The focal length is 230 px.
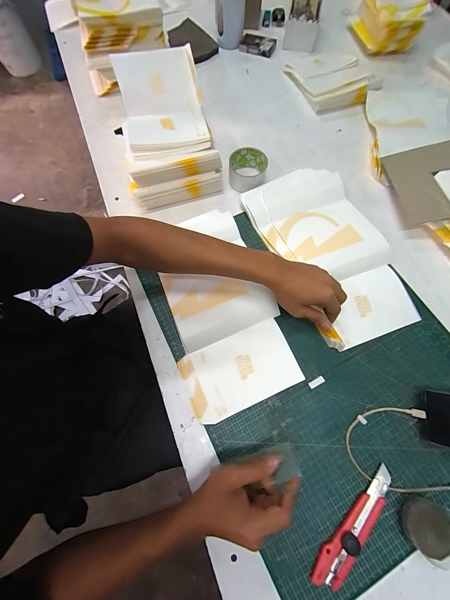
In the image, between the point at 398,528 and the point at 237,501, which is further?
the point at 398,528

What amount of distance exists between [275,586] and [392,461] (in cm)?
22.9

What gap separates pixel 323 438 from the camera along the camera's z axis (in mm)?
354

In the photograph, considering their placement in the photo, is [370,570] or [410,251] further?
[410,251]

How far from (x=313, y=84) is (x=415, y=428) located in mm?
856

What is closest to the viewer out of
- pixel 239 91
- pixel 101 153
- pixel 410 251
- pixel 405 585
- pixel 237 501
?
pixel 237 501

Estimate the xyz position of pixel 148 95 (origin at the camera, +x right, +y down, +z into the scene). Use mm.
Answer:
(-166, -446, 502)

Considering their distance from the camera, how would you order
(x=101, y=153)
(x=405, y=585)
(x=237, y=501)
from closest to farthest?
(x=237, y=501), (x=405, y=585), (x=101, y=153)

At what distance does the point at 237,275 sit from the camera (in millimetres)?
359

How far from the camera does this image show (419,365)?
394 millimetres

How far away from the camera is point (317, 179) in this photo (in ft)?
1.596

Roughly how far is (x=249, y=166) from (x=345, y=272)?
12.94 inches

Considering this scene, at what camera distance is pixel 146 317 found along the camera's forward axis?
42.2 centimetres

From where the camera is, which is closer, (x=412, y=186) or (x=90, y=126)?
(x=412, y=186)

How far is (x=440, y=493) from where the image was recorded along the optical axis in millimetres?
332

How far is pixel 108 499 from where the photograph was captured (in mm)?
431

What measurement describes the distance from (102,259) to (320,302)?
0.329 metres

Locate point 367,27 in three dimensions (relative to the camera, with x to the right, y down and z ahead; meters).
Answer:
(0.403, -0.770, 0.651)

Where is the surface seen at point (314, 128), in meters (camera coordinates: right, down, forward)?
(0.229, -0.437, 0.587)

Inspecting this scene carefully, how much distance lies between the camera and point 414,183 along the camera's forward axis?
49.9cm

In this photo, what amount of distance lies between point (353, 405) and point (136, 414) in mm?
386

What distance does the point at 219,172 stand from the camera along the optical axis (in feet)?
1.596

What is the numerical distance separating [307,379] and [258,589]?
0.910 ft
